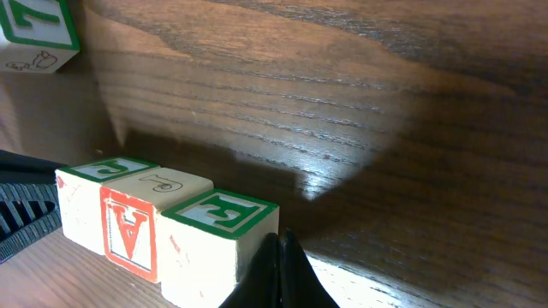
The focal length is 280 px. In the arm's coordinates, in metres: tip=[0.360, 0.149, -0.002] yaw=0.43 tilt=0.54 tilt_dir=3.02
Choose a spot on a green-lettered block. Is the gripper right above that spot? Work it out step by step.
Green-lettered block: pixel (224, 235)
Spot straight below the gripper: (270, 254)
Offset right in the image ≈ -0.006 m
Offset up in the image ≈ 0.013 m
Image right, in the arm's axes = (cos(yaw), sin(yaw)) = (cos(0.43), sin(0.43)) = (0.909, 0.417)
Image up, in the arm's axes = (-sin(yaw), cos(yaw)) = (-0.417, 0.909)
Move = offset right × image right + offset up × image up = -0.006 × (0.909, 0.417) + 0.013 × (-0.417, 0.909) = (-0.011, 0.009) m
New position = tip + move = (0.360, 0.149) + (-0.011, 0.009) = (0.349, 0.158) m
Length of the move = √((-0.011)² + 0.009²) = 0.014 m
Lined up (within 0.02 m)? 0.014 < 0.02, so yes
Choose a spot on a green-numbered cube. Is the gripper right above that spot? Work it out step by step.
Green-numbered cube: pixel (34, 31)
Spot straight below the gripper: (270, 254)
Offset right in the image ≈ -0.112 m
Offset up in the image ≈ 0.083 m
Image right, in the arm's axes = (cos(yaw), sin(yaw)) = (cos(0.43), sin(0.43)) = (0.909, 0.417)
Image up, in the arm's axes = (-sin(yaw), cos(yaw)) = (-0.417, 0.909)
Move = offset right × image right + offset up × image up = -0.112 × (0.909, 0.417) + 0.083 × (-0.417, 0.909) = (-0.136, 0.029) m
New position = tip + move = (0.360, 0.149) + (-0.136, 0.029) = (0.224, 0.178) m
Length of the move = √((-0.136)² + 0.029²) = 0.139 m
Lined up (within 0.02 m)? 0.139 ≥ 0.02, so no
